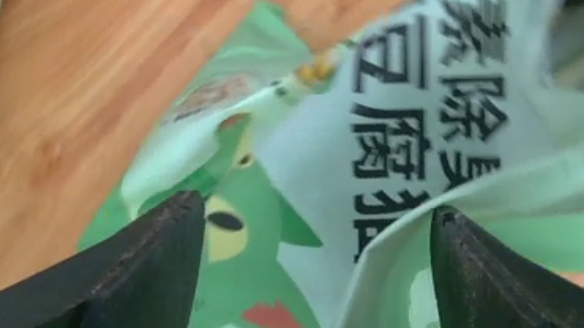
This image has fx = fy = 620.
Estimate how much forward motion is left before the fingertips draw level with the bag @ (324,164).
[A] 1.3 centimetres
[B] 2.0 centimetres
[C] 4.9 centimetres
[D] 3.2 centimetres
C
